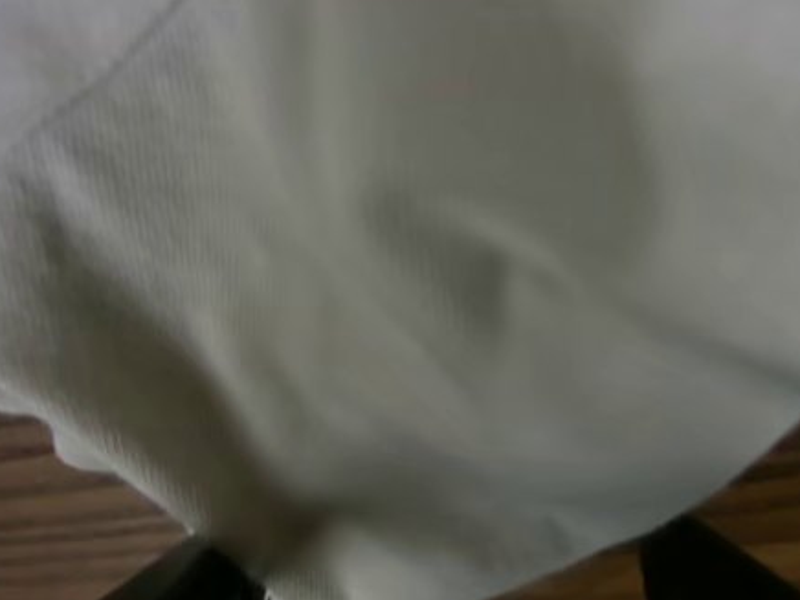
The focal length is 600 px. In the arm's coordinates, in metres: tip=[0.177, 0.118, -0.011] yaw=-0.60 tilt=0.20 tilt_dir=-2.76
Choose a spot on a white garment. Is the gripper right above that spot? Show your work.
White garment: at (415, 259)
Going straight down, the gripper lands at: (468, 530)
Offset right in the image ≈ -0.006 m
Offset up in the image ≈ 0.047 m
Image right, in the arm's axes = (cos(yaw), sin(yaw)) = (cos(-0.60), sin(-0.60)) = (0.825, -0.565)
Image up, in the arm's axes = (-sin(yaw), cos(yaw)) = (0.565, 0.825)
Move = offset right · image right + offset up · image up = -0.006 · (0.825, -0.565) + 0.047 · (0.565, 0.825) = (0.022, 0.042) m
Target = tip + move = (0.177, 0.118) + (0.022, 0.042) = (0.199, 0.160) m
Distance to move = √(0.022² + 0.042²) = 0.047 m
Lined up (within 0.02 m)? 0.047 ≥ 0.02, so no
